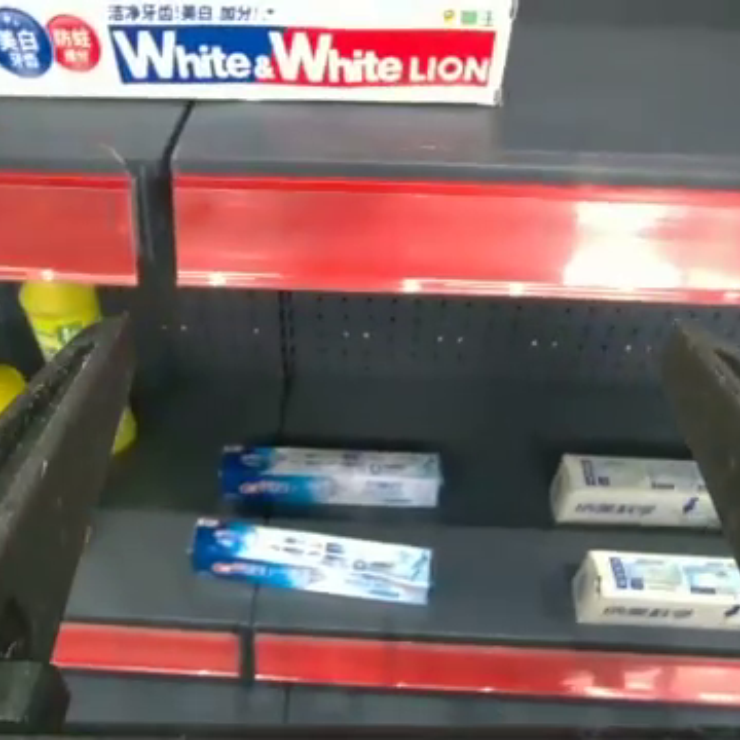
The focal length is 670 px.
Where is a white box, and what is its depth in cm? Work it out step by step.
Pixel: (640, 588)
Edges: (666, 624), (669, 555)
Apparent size = sqrt((669 - 666)^2 + (624 - 555)^2) = 69 px
Actual size: about 5.8 cm
Distance = focal length * actual size / apparent size = 670 * 5.8 / 69 = 56.3 cm
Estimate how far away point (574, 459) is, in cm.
60.0
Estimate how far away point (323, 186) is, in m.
0.241
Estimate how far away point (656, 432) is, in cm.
70.0
